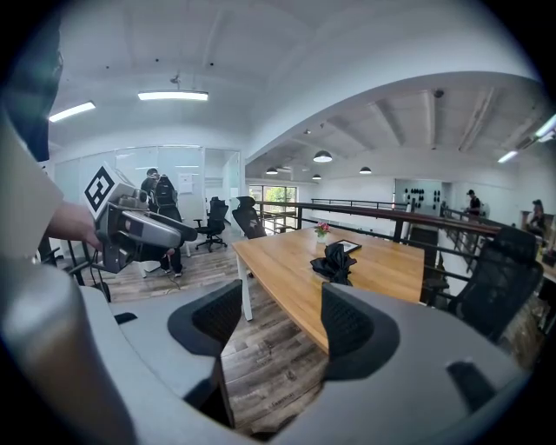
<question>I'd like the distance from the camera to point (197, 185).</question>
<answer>280.0 cm.</answer>
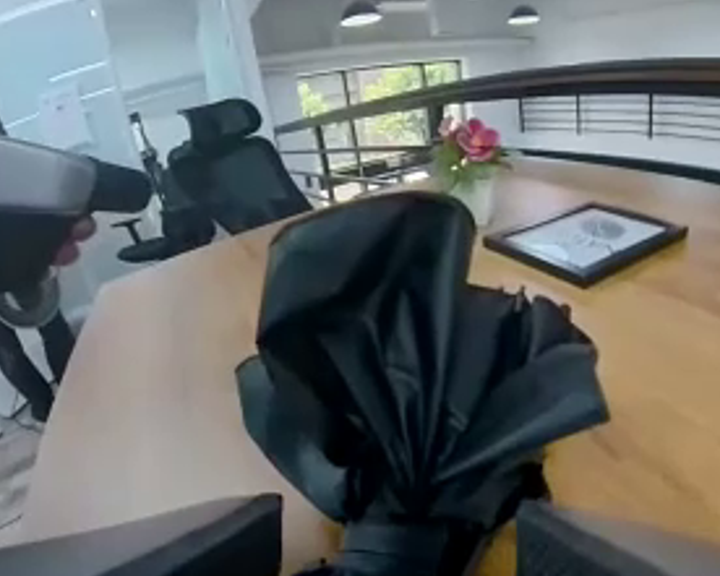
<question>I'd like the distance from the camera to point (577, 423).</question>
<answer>10.2 cm.</answer>
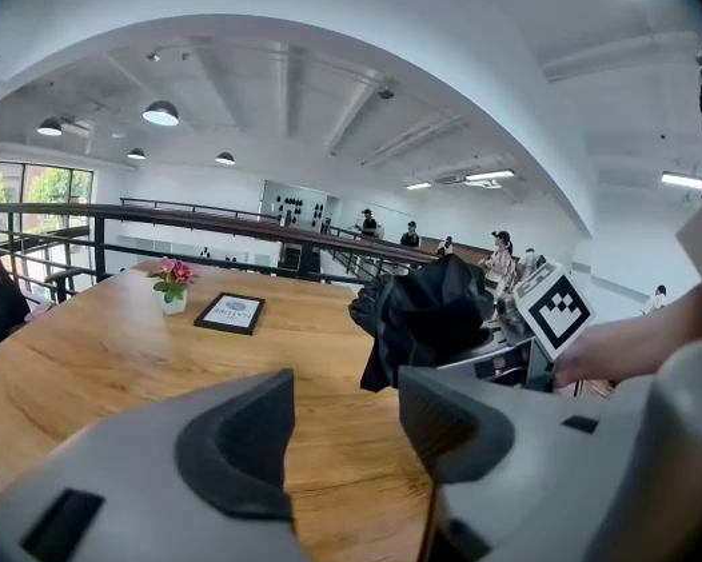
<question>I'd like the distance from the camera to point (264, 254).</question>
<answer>478.5 cm.</answer>
